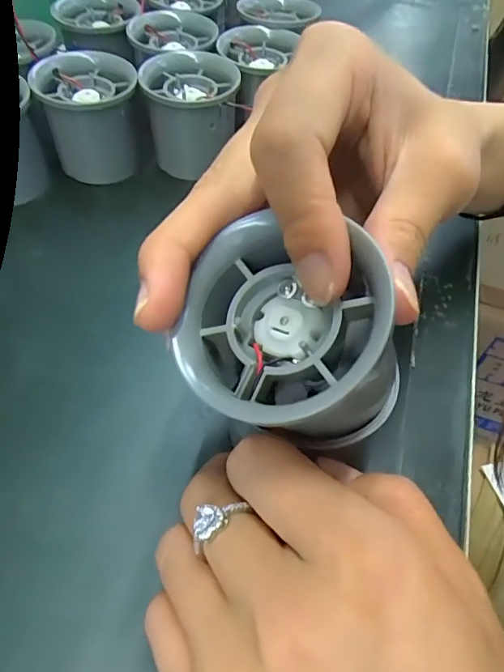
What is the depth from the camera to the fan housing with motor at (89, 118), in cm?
27.3
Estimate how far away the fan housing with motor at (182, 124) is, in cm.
27.9
